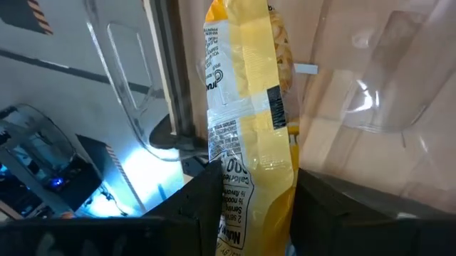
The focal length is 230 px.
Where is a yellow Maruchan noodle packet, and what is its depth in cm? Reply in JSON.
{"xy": [249, 128], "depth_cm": 8.7}
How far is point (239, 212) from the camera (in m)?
0.087
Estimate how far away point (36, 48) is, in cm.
191.2
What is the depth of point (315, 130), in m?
0.259
